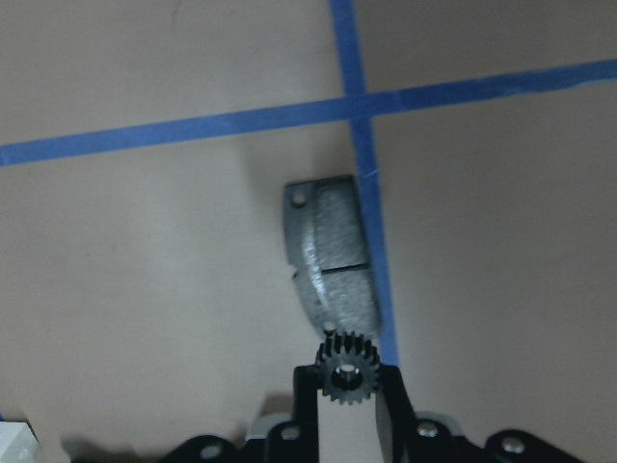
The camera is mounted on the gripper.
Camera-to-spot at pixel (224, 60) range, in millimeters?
Somewhere near 198 mm.
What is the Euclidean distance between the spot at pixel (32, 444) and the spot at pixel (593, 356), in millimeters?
It comes to 337 mm.
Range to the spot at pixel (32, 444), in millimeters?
Looks like 275 mm.
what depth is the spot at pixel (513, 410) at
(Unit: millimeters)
Maybe 263 mm.
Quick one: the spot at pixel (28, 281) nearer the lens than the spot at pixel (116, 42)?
No.
